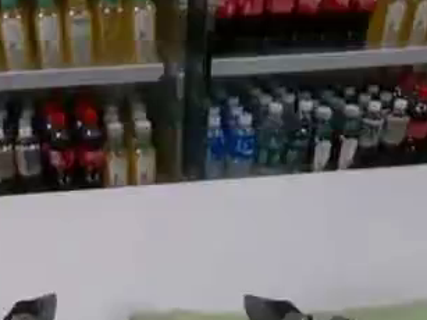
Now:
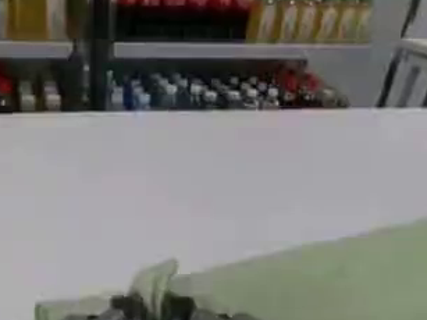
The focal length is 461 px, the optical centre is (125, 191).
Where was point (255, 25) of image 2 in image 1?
[379, 26]
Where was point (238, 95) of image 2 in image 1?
[357, 110]
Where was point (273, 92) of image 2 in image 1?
[401, 104]
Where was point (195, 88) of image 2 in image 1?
[304, 104]
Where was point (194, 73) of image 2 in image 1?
[302, 84]
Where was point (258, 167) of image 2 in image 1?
out of view
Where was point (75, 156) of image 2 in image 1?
[193, 264]
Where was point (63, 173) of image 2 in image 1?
[179, 300]
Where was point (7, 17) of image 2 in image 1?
[91, 41]
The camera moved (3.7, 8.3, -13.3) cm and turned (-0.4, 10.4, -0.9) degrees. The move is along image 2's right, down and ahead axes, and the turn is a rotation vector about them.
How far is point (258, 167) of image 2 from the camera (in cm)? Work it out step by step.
Same point in image 1: out of view, so can't triangulate
Depth by eye: about 47.2 cm
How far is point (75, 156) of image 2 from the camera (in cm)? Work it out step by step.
Same point in image 1: (193, 264)
Lens distortion: small
Without the rotation = (193, 264) rotated by (0.4, -10.4, 0.9) degrees = (108, 260)
Shift in y = 260 - 156 = 104 px
Pixels from centre = 260 - 191 = 69 px
Depth = (focal length * move down - pixels from centre * move ahead) / shift = (461 * 8.3 - 69 * (-13.3)) / 104 = (3826.3 - (-917.7)) / 104 = 4744 / 104 = 45.6 cm
